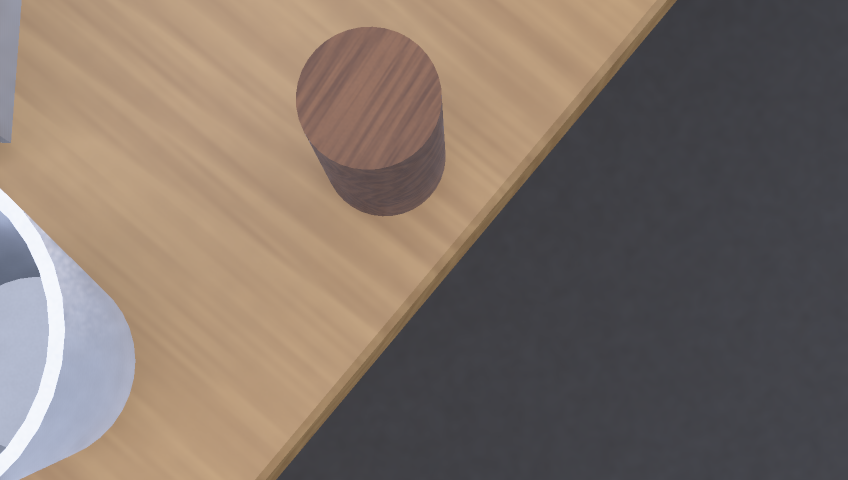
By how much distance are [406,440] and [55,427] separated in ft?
2.92

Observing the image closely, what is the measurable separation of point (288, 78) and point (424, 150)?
0.08 metres

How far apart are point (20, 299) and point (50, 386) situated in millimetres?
113

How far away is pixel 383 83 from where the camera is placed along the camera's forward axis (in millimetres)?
318

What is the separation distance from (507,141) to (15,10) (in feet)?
0.45

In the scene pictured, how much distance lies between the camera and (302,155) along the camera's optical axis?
385 mm

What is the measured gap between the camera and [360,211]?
15.06 inches

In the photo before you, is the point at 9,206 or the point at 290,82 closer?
the point at 9,206

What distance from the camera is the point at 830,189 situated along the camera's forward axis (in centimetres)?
118.5

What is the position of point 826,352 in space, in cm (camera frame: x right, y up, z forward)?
(32.6, -9.1, 116.8)

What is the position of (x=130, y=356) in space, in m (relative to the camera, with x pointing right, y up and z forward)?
(-0.075, -0.030, 0.369)

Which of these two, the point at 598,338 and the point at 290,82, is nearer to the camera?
the point at 290,82

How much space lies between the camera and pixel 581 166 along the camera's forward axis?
1194mm

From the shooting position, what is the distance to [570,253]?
1.18 meters

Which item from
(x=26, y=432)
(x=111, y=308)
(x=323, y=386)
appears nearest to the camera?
(x=26, y=432)

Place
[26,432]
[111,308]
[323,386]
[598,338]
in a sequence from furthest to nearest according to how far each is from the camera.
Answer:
1. [598,338]
2. [323,386]
3. [111,308]
4. [26,432]

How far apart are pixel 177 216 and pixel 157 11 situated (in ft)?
0.19

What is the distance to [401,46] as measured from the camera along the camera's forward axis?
1.045ft

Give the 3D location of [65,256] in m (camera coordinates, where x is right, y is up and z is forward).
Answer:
(-0.077, -0.004, 0.308)

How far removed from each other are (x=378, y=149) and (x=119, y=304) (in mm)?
103

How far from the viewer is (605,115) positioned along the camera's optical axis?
1.20 m

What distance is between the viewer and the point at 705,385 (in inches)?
45.93
